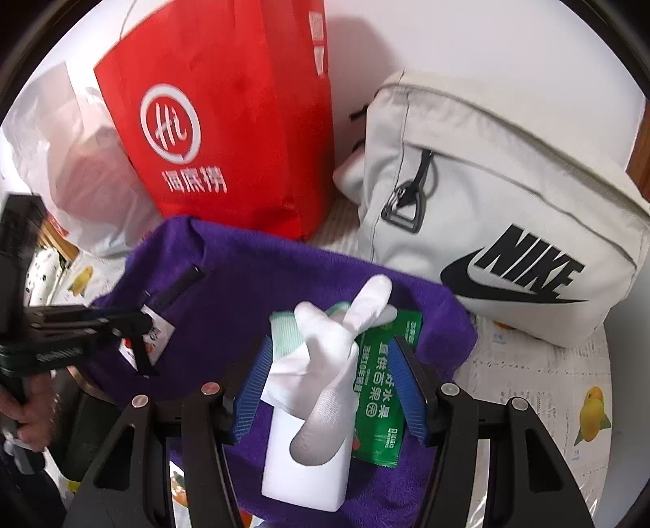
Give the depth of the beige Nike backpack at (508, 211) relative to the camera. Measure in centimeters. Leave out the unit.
13.5
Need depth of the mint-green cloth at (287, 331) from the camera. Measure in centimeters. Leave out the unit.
19.0
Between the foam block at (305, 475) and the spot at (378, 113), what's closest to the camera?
foam block at (305, 475)
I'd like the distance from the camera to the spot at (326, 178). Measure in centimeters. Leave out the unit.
26.1
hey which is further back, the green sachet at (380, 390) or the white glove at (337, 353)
green sachet
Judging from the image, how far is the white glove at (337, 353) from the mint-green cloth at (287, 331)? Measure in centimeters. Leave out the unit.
7.3
